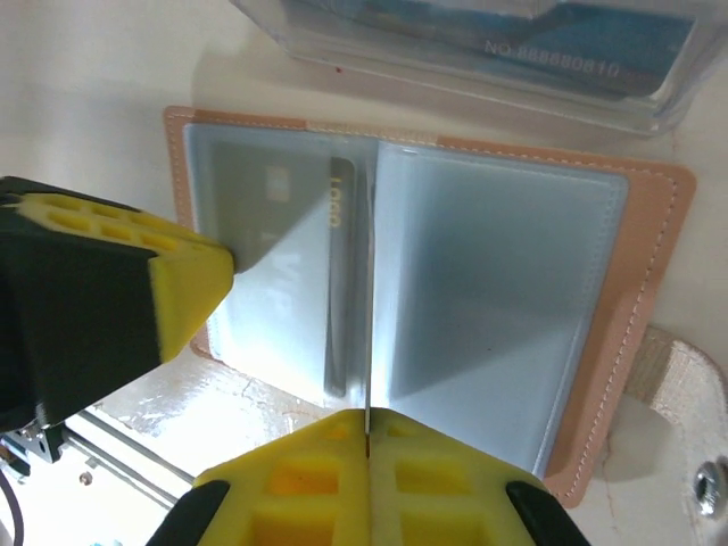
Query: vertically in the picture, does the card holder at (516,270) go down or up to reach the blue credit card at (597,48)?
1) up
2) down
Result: 1)
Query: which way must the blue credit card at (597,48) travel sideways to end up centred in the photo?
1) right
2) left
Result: 2)
